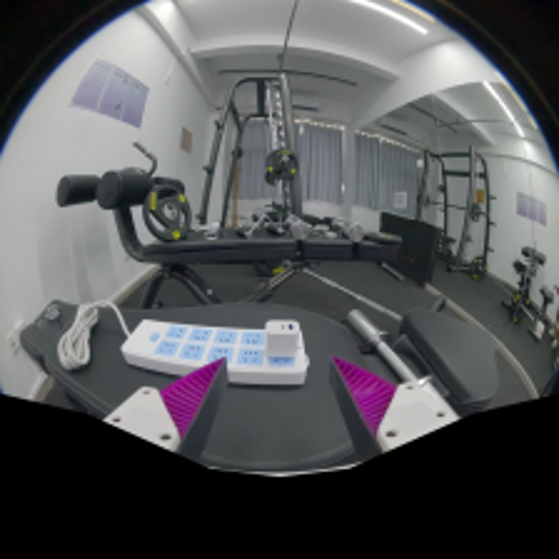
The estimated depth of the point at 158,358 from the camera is 1 ft.
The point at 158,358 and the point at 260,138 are 16 ft apart.
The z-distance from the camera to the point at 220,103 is 10 ft.
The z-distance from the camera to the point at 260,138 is 13 ft.
